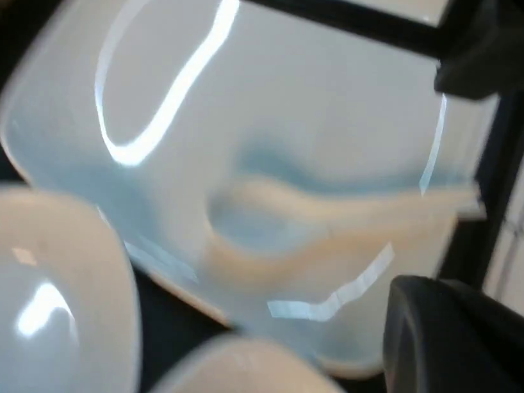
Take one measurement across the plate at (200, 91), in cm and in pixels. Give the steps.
True span: about 24.7 cm
Edges: (27, 54), (445, 246)
Span in the image = sqrt((445 - 27)^2 + (246 - 54)^2) = 460 px
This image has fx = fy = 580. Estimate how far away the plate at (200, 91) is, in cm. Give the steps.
Distance = focal length * true span / span in the image = 580 * 24.7 / 460 = 31.1 cm
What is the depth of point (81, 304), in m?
0.28
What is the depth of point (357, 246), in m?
0.31
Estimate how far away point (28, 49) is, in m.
0.32
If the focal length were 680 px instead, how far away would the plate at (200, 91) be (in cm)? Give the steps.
Distance = focal length * true span / span in the image = 680 * 24.7 / 460 = 36.5 cm
